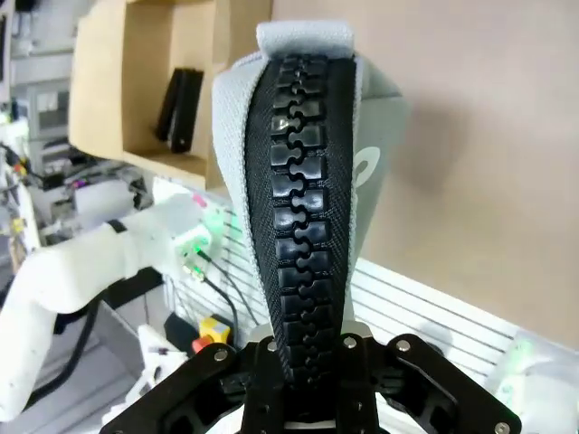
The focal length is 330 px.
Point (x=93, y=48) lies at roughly 39.7 cm from the camera.
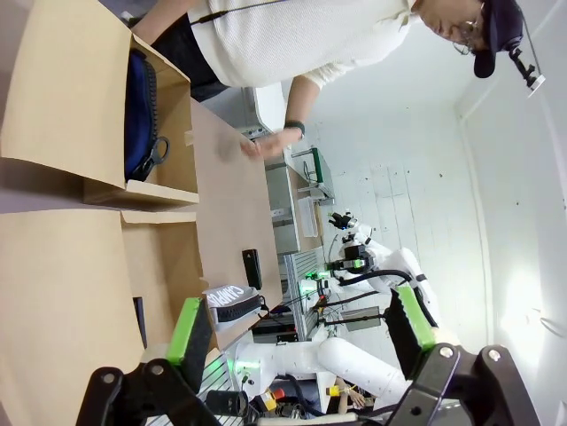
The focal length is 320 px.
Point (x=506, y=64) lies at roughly 189.7 cm from the camera.
